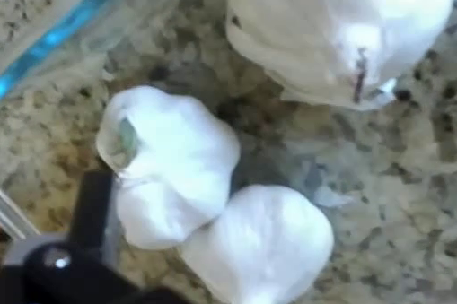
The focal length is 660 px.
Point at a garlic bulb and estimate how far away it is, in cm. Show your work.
Position in the image: (164, 143)
Edge pixels: (149, 86), (194, 230)
Size in pixels = sqrt((194 - 149)**2 + (230 - 86)**2) = 151 px
True size ~ 4.9 cm
Distance = focal length * true size / size in pixels = 660 * 4.9 / 151 = 21.4 cm
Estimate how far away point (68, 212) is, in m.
0.272
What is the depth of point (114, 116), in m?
0.207
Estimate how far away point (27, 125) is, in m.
0.258
